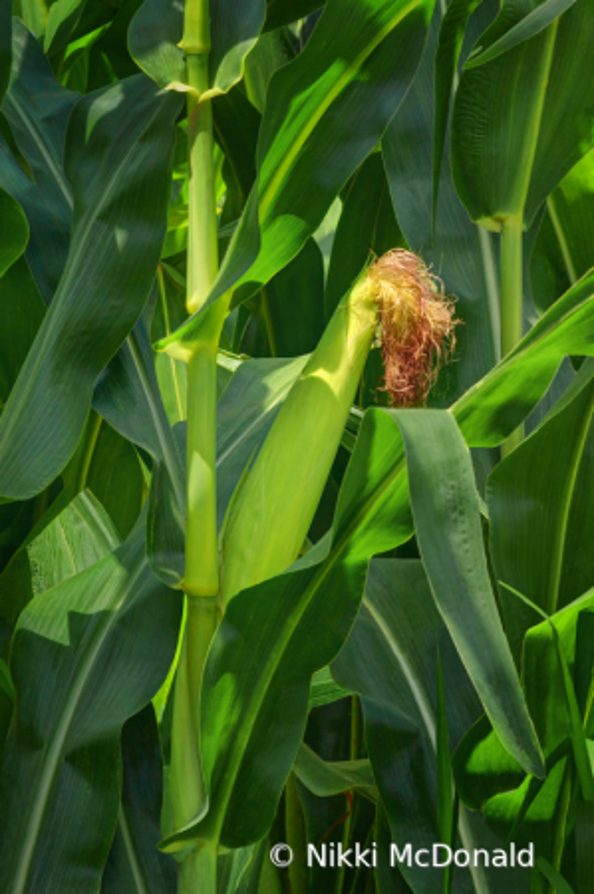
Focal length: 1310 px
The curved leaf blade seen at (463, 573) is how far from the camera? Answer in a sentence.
In this image, the depth of the curved leaf blade seen at (463, 573) is roughly 27.9 in.

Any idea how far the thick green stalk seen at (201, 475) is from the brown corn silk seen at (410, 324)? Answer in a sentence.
The straight-line distance between the thick green stalk seen at (201, 475) and the brown corn silk seen at (410, 324) is 6.7 in.

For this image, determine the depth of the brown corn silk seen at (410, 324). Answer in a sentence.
From the viewpoint of this photo, the brown corn silk seen at (410, 324) is 34.2 in away.

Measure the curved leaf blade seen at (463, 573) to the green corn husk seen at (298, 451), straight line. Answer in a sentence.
Measured point to point, the curved leaf blade seen at (463, 573) and the green corn husk seen at (298, 451) are 7.1 in apart.

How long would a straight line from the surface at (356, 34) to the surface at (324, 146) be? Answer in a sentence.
distance from the surface at (356, 34) to the surface at (324, 146) is roughly 3.0 in

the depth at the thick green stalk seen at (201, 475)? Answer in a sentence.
The estimated depth of the thick green stalk seen at (201, 475) from the camera is 33.8 in.

